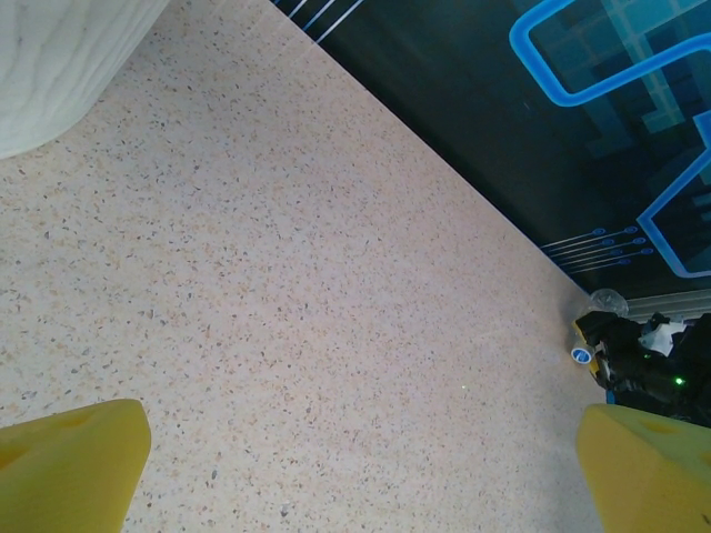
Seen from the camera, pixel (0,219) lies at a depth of 23.4 cm.
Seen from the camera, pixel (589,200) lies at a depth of 61.2 cm.
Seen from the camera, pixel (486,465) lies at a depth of 48.5 cm.
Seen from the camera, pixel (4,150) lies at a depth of 22.7 cm.
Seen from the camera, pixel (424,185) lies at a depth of 52.2 cm.
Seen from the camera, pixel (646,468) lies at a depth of 7.2 cm.
